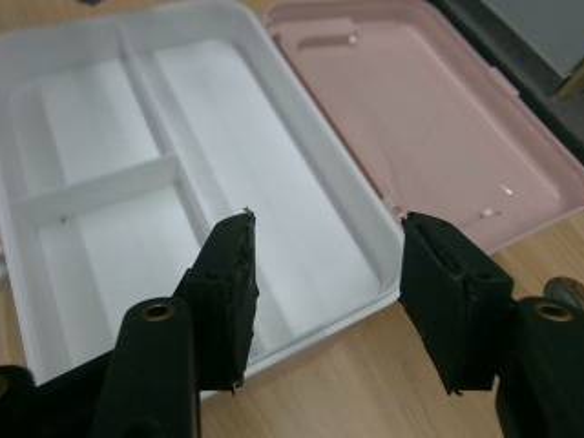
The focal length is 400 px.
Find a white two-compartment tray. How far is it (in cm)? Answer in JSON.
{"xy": [156, 130], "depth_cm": 22.4}
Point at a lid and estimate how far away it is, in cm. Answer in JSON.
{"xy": [462, 161], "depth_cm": 26.8}
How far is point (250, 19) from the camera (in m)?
0.243
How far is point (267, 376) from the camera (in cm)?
26.9
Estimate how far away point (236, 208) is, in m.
0.207
